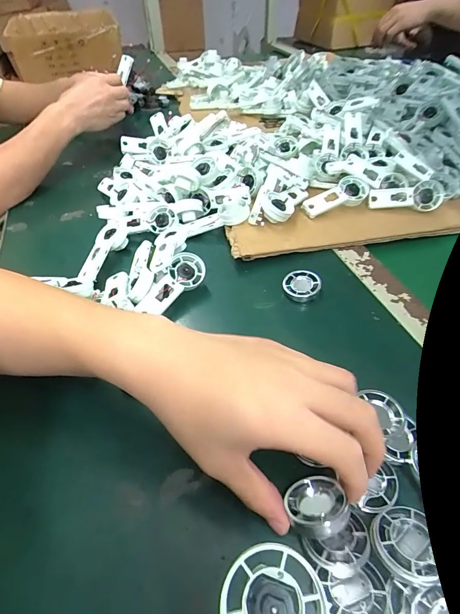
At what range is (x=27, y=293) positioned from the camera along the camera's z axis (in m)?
0.26

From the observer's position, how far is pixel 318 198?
454 millimetres

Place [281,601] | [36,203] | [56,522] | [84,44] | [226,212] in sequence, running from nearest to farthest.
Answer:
[281,601] → [56,522] → [226,212] → [36,203] → [84,44]

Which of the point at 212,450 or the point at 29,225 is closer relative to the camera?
the point at 212,450

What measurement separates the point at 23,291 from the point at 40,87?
721 millimetres

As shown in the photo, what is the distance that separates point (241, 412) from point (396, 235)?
1.178ft

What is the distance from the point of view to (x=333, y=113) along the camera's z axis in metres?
0.55

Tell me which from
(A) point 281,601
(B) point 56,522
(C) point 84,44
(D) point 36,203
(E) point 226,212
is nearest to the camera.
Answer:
(A) point 281,601

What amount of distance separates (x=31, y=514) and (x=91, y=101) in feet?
2.00

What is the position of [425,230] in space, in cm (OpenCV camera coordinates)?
(25.2, -9.8, 44.7)

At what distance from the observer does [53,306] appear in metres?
0.25

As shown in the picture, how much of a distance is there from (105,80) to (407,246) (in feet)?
1.89

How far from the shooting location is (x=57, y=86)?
0.74m

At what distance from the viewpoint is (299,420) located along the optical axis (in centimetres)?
18.3

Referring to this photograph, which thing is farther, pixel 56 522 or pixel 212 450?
pixel 56 522

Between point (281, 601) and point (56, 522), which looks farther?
point (56, 522)

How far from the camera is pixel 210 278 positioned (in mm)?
398

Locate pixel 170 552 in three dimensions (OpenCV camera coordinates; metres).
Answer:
(-0.037, 0.153, 0.217)

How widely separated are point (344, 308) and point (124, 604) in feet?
0.96

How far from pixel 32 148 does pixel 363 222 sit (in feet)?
1.63

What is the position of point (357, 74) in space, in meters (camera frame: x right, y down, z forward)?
(0.235, -0.427, 0.638)

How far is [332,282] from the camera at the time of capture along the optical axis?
39.0 cm

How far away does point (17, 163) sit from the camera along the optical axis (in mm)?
524
